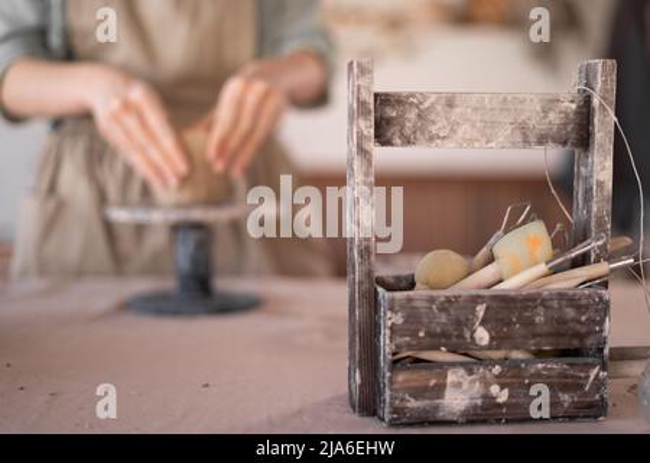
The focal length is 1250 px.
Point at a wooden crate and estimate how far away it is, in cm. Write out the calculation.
Location: (478, 310)
Edge pixels: (467, 420), (490, 96)
Span in the image = √((490 − 467)² + (420 − 96)²) = 325 px
Real span ≈ 28.8 cm
Depth = focal length × real span / span in the image = 1250 × 28.8 / 325 = 110.8 cm
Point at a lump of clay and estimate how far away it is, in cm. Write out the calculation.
Location: (197, 177)
Edge pixels: (191, 204), (204, 130)
Span in the image = √((204 − 191)² + (204 − 130)²) = 75 px
Real span ≈ 10.1 cm
Depth = focal length × real span / span in the image = 1250 × 10.1 / 75 = 168.3 cm
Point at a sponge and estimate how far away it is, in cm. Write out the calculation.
Location: (441, 269)
Edge pixels: (415, 278), (467, 261)
Span in the image = √((467 − 415)² + (278 − 261)²) = 55 px
Real span ≈ 5.0 cm
Depth = focal length × real span / span in the image = 1250 × 5.0 / 55 = 113.6 cm
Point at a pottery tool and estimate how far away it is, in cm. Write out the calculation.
Location: (546, 266)
Edge pixels: (494, 288), (604, 239)
Span in the image = √((604 − 494)² + (288 − 239)²) = 120 px
Real span ≈ 10.7 cm
Depth = focal length × real span / span in the image = 1250 × 10.7 / 120 = 111.5 cm
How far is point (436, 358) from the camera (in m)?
1.107
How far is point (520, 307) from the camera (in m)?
1.099
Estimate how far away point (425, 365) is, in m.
1.092
